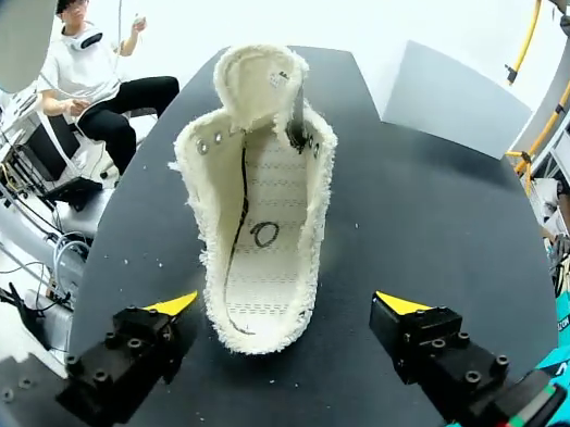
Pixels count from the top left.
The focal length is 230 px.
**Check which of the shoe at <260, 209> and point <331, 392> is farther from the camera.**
The shoe at <260, 209>.

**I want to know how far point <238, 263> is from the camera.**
0.175 metres.

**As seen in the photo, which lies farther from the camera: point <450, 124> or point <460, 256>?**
Point <450, 124>.

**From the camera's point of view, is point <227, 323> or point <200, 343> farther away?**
Point <200, 343>.

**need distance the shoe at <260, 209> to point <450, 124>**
0.328 metres.

